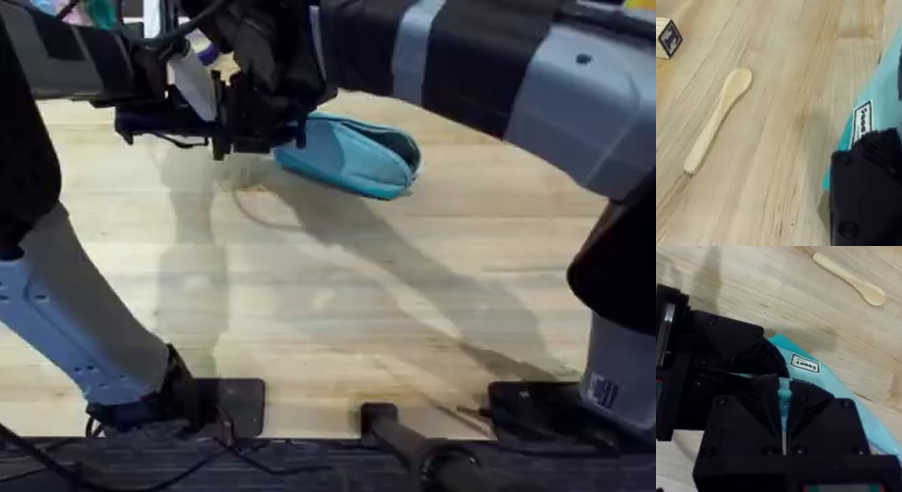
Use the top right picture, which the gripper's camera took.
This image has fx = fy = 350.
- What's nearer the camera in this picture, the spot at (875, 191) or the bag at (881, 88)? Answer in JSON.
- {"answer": "spot at (875, 191)"}
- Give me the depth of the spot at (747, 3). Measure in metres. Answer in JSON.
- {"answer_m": 0.404}
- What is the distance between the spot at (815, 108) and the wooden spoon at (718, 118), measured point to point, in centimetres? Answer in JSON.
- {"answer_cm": 8.5}
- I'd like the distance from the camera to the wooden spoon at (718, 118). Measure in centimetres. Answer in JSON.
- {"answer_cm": 31.6}
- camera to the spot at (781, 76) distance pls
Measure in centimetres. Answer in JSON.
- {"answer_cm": 33.5}
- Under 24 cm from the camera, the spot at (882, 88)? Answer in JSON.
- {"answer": true}
